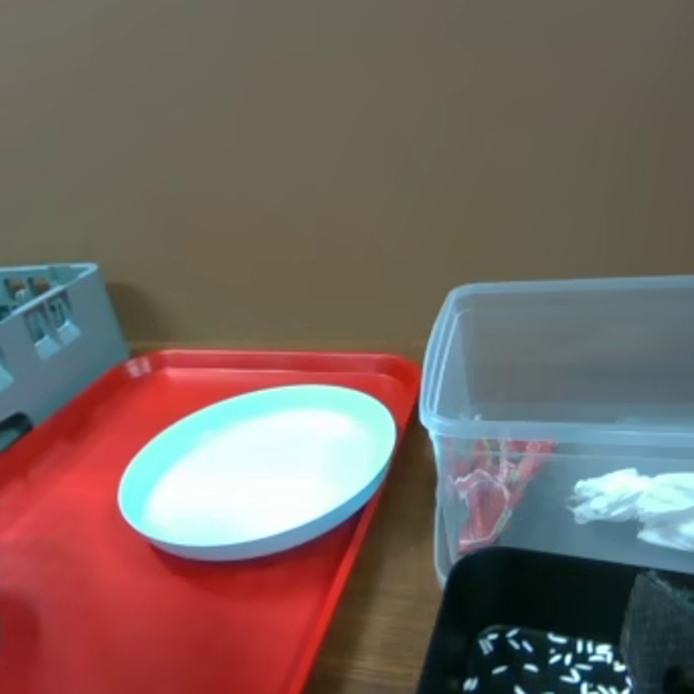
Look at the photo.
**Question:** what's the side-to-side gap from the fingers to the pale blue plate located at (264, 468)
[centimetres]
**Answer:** 3.4 centimetres to the left.

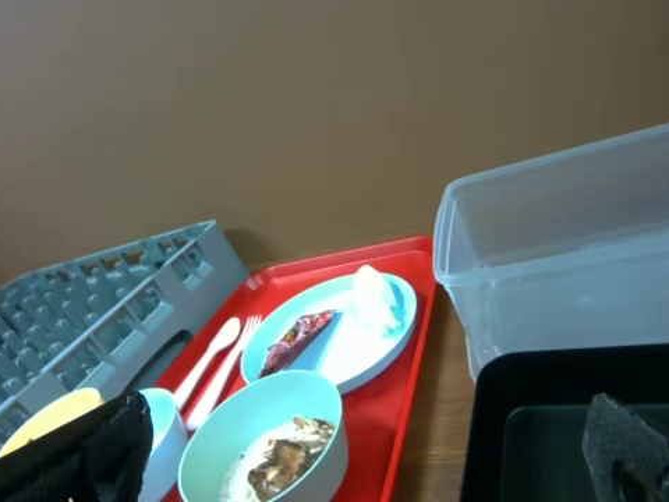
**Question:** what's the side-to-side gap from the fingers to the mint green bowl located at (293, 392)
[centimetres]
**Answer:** 6.1 centimetres to the left.

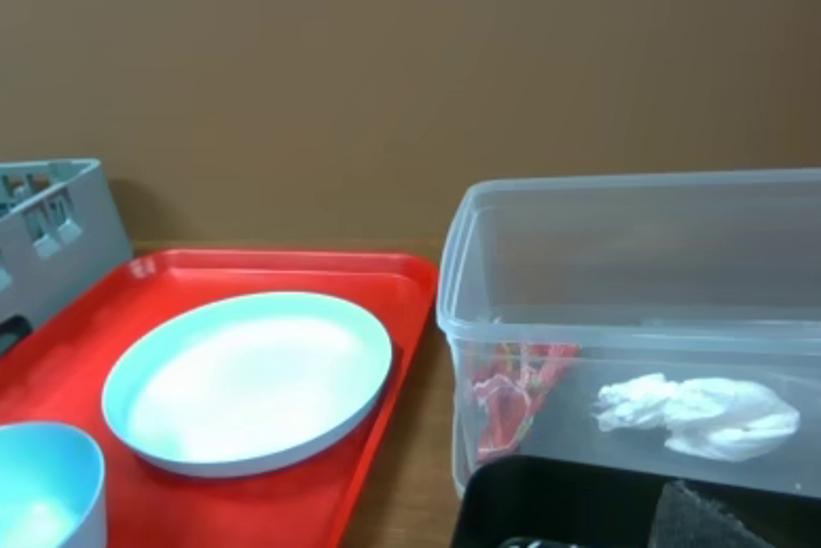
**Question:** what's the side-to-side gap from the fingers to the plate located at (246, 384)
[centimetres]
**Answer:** 5.2 centimetres to the left.

